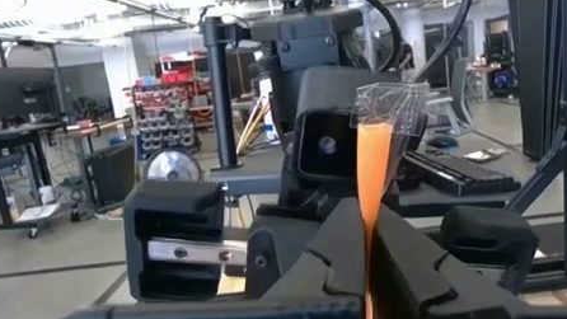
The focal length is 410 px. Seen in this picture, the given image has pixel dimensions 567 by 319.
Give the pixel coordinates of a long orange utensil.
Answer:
(375,156)

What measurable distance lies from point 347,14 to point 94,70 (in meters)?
4.984

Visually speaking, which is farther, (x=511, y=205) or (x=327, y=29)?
(x=511, y=205)

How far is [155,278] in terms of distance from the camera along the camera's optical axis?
204 mm

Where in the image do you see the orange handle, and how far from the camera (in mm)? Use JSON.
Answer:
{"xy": [369, 197], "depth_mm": 93}

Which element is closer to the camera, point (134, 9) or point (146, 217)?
point (146, 217)

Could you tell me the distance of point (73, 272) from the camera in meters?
3.057

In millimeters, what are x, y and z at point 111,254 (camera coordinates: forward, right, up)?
(3237, -1266, -706)

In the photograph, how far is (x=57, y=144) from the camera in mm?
4483

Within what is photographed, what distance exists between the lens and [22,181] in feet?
14.069

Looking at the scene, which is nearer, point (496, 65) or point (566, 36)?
point (566, 36)

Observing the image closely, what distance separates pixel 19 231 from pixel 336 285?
15.481 feet

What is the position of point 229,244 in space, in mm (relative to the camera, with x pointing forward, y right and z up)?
(199, -25, -40)

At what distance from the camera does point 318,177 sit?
0.198m

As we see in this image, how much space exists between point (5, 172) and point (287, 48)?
185.78 inches

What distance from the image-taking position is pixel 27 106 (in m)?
4.173

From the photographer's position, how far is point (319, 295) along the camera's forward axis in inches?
2.38

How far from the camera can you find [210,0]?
14.678 ft

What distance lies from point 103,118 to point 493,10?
4.377m
